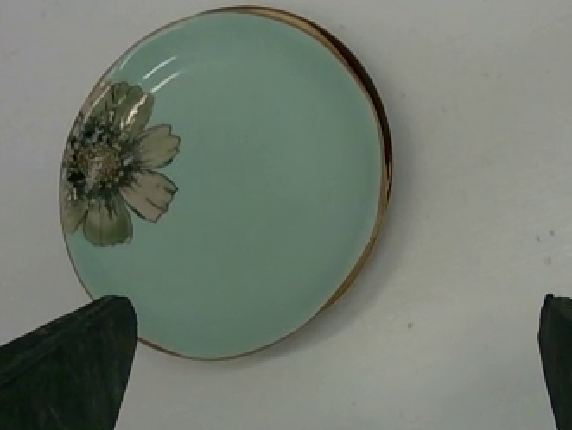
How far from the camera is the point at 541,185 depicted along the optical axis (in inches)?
14.35

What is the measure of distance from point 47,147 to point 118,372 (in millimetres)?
369

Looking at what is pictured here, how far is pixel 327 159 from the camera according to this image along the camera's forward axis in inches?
15.32

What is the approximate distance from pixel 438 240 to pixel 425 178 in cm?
3.7

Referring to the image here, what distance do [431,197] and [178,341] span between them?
6.58 inches

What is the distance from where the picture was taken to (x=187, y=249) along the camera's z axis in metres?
0.408

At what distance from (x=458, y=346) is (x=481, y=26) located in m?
0.186

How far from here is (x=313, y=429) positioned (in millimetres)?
390

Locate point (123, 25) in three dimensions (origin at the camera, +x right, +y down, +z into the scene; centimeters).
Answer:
(-10.9, -12.9, 47.6)

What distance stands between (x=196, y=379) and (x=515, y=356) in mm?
192

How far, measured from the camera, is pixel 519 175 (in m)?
0.370

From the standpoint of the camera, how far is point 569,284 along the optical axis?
352 mm

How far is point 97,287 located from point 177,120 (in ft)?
0.369

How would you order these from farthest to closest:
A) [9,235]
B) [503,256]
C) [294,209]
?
1. [9,235]
2. [294,209]
3. [503,256]

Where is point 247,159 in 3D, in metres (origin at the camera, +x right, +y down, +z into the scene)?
(-0.021, -0.032, 0.406)

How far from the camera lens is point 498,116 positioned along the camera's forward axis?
1.242ft

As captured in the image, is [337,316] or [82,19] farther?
[82,19]

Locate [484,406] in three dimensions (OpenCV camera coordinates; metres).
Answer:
(0.109, 0.105, 0.358)

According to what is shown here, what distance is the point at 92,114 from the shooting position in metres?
0.436

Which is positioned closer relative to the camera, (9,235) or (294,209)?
(294,209)

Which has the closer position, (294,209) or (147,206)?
(294,209)

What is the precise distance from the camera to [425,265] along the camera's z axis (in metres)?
0.381

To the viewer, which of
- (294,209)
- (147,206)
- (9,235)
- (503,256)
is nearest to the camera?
(503,256)
